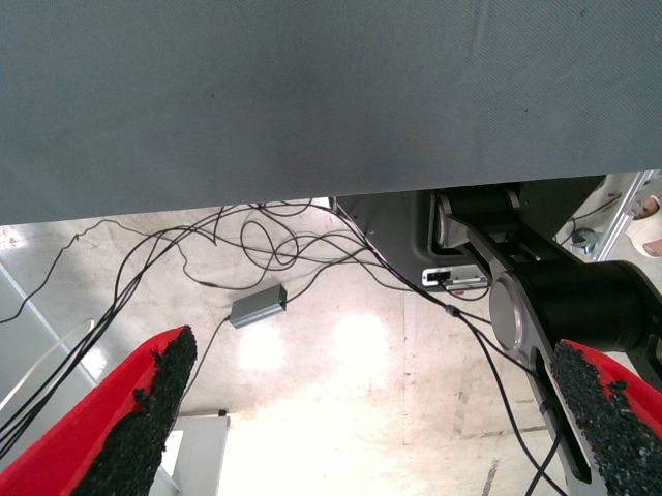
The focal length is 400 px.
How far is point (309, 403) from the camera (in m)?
1.918
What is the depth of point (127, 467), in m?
0.067
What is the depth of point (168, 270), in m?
1.382
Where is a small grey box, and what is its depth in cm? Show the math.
Position in the image: (265, 304)
Opposite edges: (231, 316), (285, 296)
Apparent size = √((285 - 231)² + (316 - 296)²) = 58 px
Real size ≈ 21.2 cm
Depth = focal length × real size / apparent size = 400 × 21.2 / 58 = 146.2 cm
